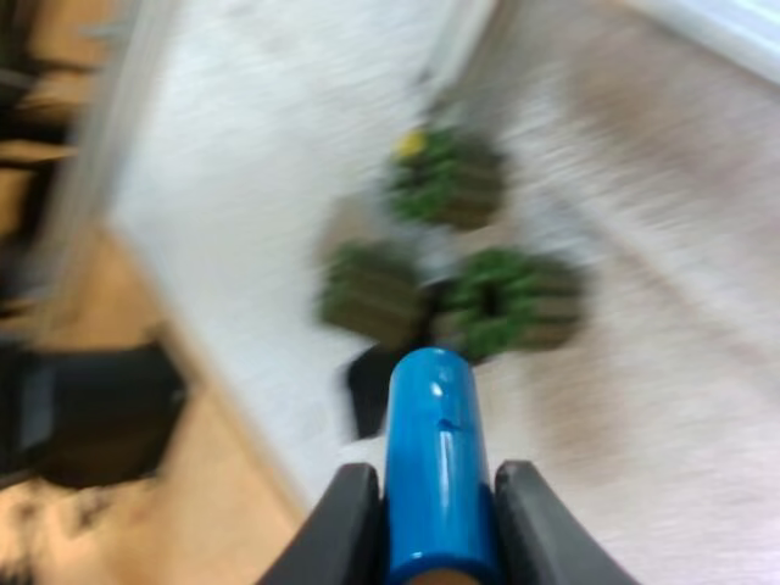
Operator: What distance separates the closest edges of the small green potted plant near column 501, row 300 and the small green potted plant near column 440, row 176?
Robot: 27 millimetres
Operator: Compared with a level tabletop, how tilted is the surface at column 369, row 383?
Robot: 6 degrees
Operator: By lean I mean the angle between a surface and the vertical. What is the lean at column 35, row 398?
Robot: 22 degrees
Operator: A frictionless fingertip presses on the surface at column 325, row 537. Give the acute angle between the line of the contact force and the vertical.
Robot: 74 degrees
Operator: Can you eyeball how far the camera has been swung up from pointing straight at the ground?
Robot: 47 degrees
